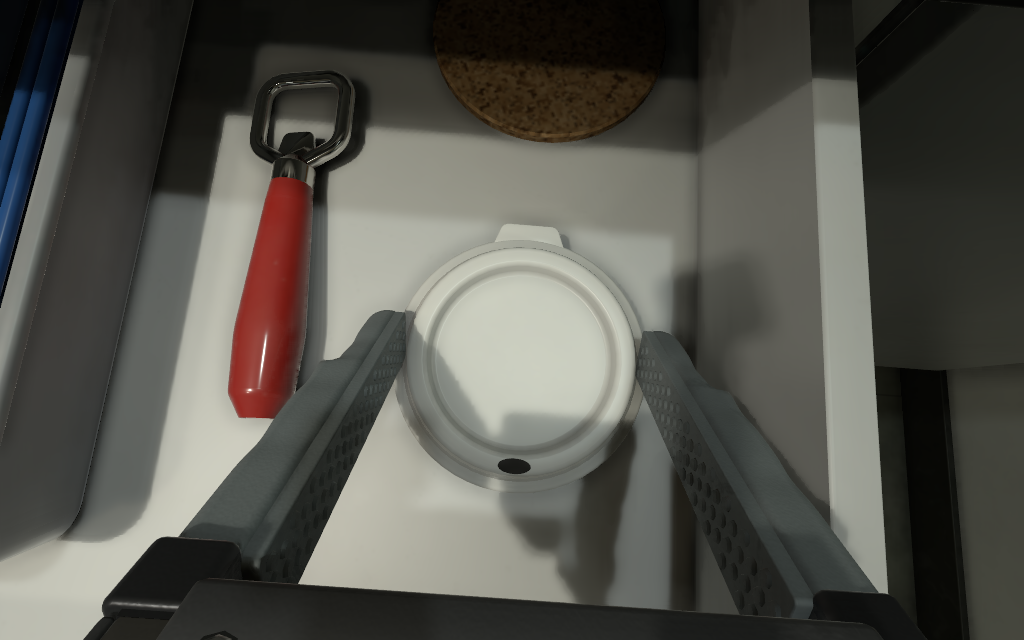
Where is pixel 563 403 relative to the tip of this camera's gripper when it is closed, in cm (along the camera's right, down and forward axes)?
(1.4, 2.0, -0.3)

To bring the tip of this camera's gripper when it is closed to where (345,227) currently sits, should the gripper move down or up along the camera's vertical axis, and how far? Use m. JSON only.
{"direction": "up", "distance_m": 0.045}

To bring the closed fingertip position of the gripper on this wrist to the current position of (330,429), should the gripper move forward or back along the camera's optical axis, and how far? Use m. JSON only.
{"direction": "back", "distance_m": 0.065}

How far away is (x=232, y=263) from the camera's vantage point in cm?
19.3

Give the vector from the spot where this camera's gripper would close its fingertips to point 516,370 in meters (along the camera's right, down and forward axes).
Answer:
(-0.002, 0.009, -0.001)

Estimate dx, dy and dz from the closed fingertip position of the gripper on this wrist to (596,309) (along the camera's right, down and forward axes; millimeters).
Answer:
(25, -12, 2)

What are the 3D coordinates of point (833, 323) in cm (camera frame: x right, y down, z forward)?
(7.6, 0.1, 11.6)

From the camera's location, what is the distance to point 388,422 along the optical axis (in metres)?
0.184

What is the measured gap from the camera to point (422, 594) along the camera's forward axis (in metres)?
0.058

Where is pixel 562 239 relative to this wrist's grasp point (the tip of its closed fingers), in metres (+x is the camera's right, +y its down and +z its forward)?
(0.017, -0.040, 0.031)

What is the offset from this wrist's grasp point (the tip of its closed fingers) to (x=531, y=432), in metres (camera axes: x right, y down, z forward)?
(0.003, 0.029, -0.005)

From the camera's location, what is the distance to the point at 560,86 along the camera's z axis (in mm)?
205

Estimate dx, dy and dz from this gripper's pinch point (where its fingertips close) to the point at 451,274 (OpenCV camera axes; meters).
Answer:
(-0.024, -0.023, 0.000)

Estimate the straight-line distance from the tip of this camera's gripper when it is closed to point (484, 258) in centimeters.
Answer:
3.2

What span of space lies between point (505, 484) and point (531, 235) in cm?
8.8

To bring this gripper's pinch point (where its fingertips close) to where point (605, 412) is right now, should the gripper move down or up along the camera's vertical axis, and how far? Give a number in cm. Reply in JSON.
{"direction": "down", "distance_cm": 2.2}

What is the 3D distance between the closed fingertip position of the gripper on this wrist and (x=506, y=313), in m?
0.012

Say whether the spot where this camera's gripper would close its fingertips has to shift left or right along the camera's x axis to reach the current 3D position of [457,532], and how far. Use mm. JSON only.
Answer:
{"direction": "left", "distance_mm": 23}

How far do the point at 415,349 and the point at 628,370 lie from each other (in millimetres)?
71

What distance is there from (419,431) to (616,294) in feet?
0.276
